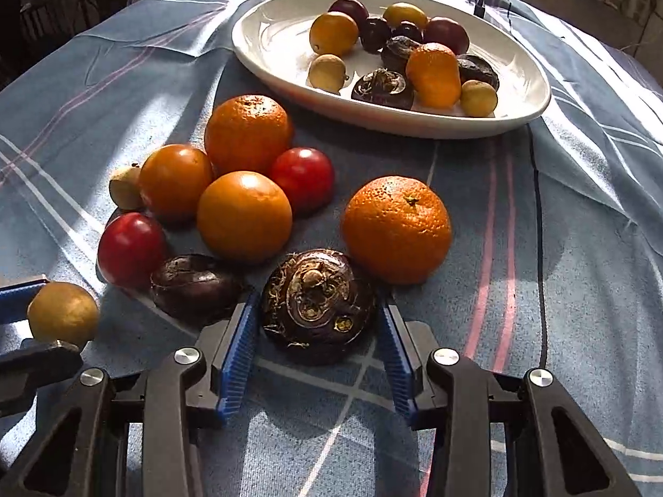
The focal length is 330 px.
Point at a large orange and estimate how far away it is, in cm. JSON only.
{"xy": [249, 131], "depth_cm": 14.6}
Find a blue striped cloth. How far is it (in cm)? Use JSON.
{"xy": [593, 258], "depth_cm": 13.9}
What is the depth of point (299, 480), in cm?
8.2
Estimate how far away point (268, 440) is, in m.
0.092
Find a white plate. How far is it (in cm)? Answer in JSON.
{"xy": [272, 37], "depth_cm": 25.3}
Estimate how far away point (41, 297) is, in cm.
8.1
